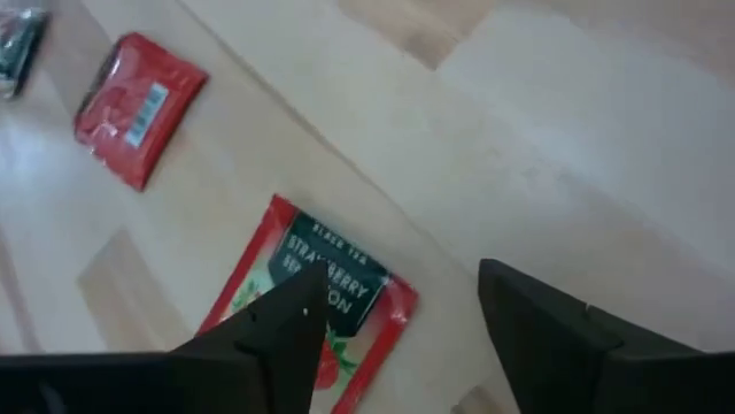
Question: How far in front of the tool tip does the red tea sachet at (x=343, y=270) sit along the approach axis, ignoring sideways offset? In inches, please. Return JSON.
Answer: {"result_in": 0.6}

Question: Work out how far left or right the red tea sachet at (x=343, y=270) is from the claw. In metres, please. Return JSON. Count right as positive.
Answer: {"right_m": -0.019}

